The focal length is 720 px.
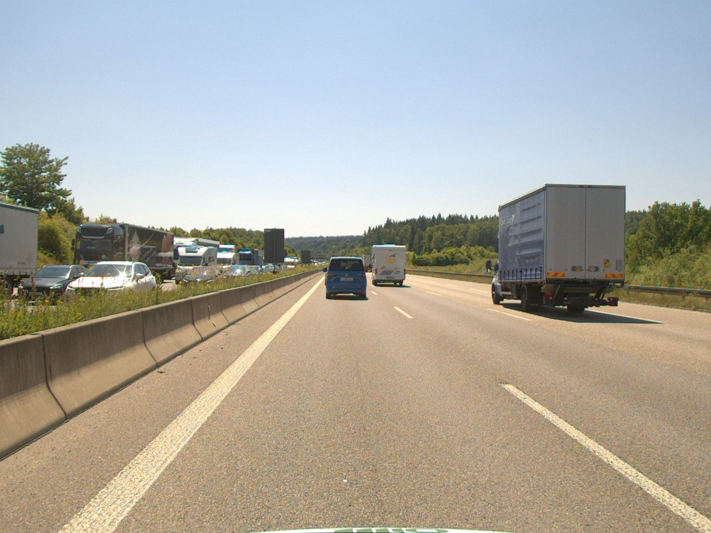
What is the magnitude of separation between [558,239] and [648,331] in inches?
172

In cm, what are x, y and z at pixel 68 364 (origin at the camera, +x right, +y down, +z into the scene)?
(-292, 95, 728)

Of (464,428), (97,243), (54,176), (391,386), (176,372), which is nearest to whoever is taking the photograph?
(464,428)

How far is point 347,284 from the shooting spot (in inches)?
1222

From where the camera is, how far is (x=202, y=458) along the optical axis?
5.71 metres

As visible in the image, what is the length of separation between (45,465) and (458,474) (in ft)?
10.3

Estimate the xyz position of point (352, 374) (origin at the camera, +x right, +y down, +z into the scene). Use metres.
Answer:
(-0.04, 1.45, 10.11)

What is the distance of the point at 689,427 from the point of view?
7.02 m

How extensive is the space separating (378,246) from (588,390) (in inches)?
1722

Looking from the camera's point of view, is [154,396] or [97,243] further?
[97,243]

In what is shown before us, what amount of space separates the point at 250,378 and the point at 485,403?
129 inches

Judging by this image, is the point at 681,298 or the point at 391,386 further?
the point at 681,298

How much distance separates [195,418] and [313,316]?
14351mm

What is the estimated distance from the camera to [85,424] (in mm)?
6795

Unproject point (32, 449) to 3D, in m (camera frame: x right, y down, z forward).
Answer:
(-2.64, 1.43, 5.87)

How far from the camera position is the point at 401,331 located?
55.4 feet

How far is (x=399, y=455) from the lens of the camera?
5859 mm

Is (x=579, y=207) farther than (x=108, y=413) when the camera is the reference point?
Yes

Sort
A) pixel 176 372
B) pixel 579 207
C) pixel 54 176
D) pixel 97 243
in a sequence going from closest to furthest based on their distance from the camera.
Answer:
1. pixel 176 372
2. pixel 579 207
3. pixel 97 243
4. pixel 54 176

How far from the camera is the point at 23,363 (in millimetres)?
6278

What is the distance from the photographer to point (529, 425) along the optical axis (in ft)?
22.9

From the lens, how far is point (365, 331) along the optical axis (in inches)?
662

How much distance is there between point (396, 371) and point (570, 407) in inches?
124
